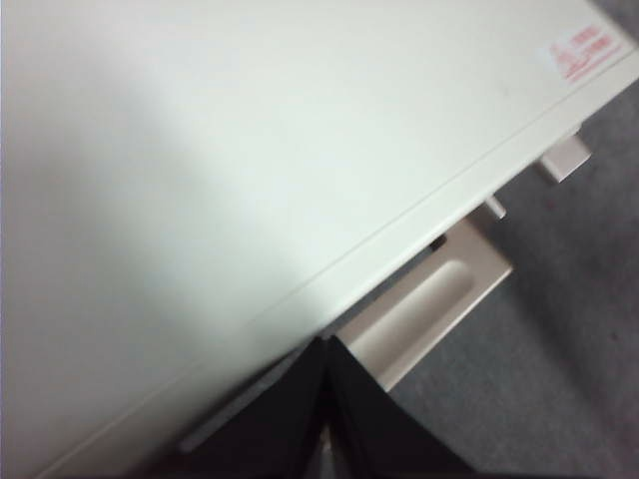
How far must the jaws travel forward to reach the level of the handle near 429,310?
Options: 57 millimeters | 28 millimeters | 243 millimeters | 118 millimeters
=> 28 millimeters
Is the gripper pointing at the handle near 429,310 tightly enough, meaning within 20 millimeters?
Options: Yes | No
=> No
